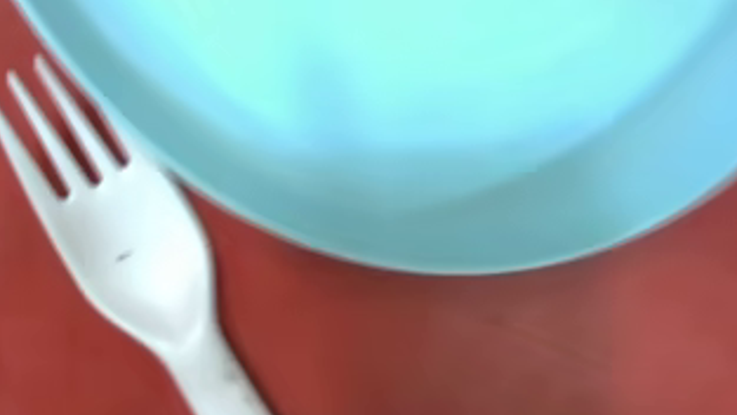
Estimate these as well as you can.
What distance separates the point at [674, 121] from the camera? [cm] ~16.6 cm.
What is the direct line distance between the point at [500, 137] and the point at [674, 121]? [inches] ~1.5 in.
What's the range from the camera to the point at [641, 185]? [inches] ~6.3 in.
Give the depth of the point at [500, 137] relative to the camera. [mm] ~159 mm.
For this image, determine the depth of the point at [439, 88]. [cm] ~15.6 cm.
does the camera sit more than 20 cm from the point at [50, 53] No.
